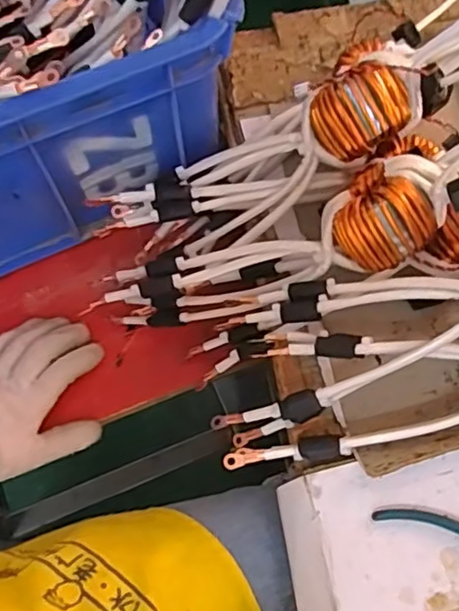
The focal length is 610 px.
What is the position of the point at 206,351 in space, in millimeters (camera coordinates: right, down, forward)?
(-19, 44, 570)

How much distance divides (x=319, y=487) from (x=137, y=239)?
0.300 metres

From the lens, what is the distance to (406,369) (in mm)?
527

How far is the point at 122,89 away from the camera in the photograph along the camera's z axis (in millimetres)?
490

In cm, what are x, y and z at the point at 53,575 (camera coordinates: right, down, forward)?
(-13.2, 20.7, 47.1)

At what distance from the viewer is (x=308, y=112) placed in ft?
1.715

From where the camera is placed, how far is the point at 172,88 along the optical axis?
507 millimetres

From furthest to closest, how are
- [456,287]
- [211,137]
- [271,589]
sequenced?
[211,137] > [271,589] > [456,287]

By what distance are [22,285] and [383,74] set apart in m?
0.387

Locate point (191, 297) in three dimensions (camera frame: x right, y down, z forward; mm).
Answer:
(-32, -6, 561)

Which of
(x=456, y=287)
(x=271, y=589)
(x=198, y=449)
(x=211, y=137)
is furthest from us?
(x=198, y=449)

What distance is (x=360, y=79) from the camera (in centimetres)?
49.3

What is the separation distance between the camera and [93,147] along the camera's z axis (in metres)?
0.550

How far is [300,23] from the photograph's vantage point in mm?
681

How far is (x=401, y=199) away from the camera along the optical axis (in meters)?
0.453

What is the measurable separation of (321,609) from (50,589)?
0.664 ft

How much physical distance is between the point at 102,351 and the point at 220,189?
0.607ft

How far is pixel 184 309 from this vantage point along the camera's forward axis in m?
0.559

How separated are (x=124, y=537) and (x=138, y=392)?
13.3 centimetres

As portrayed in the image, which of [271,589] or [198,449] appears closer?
[271,589]

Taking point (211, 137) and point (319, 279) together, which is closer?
point (319, 279)

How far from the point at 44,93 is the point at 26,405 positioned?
253 mm
